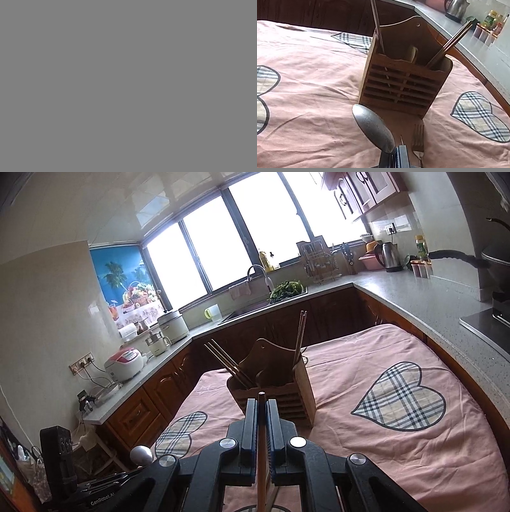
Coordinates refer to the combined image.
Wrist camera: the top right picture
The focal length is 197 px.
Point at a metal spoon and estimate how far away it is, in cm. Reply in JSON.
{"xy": [373, 127], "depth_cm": 10.9}
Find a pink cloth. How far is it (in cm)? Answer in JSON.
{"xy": [299, 147], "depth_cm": 25.4}
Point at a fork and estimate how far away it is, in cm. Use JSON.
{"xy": [418, 139], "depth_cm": 35.5}
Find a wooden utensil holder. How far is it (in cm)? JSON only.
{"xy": [405, 80], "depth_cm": 34.8}
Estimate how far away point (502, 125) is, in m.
0.49
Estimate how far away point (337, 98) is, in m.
0.37
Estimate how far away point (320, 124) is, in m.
0.30
